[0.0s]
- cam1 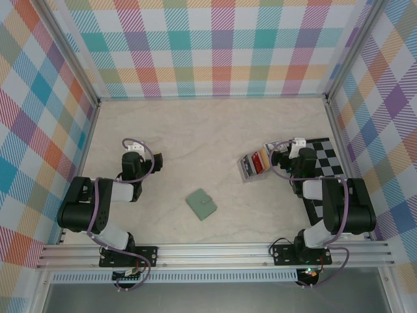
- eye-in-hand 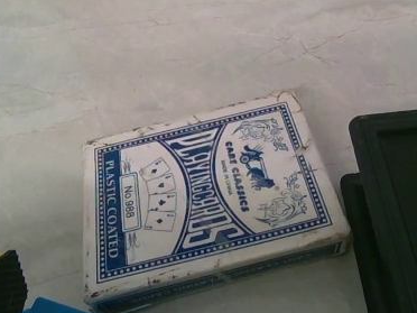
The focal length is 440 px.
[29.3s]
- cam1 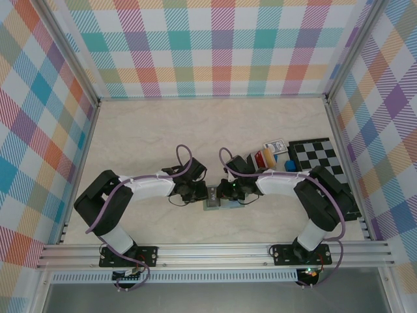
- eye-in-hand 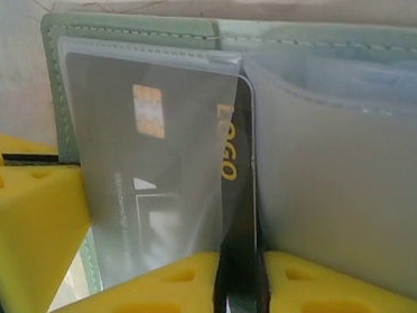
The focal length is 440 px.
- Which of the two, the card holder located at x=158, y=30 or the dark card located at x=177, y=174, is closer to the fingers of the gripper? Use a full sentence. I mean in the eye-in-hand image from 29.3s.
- Between the card holder located at x=158, y=30 and the dark card located at x=177, y=174, the end effector is closest to the dark card.
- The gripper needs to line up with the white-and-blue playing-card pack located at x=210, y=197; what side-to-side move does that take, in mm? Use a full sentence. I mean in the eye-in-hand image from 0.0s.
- The left/right displacement of the white-and-blue playing-card pack located at x=210, y=197 relative to the tool tip is 10 millimetres to the left.
